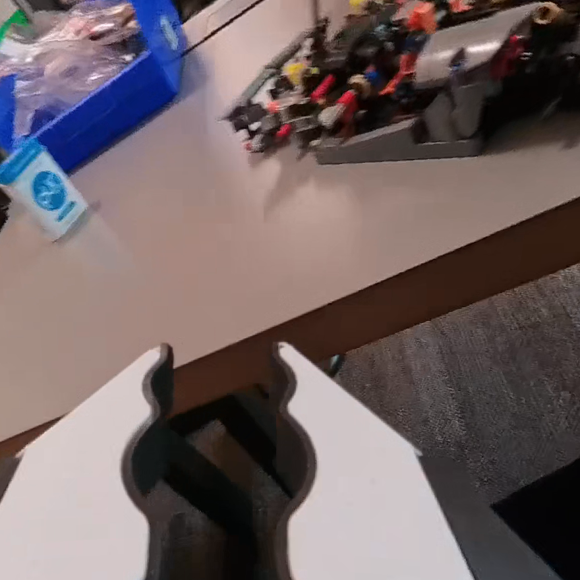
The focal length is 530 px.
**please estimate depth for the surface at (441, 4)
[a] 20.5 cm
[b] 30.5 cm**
b

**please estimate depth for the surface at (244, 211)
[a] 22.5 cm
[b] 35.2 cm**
b

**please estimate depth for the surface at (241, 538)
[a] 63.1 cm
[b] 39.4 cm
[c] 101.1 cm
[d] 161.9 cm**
c

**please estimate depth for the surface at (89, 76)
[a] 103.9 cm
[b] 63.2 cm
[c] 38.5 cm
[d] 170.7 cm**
b

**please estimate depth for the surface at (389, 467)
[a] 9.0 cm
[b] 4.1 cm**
a

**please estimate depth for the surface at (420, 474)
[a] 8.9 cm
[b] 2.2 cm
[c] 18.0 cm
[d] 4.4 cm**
a

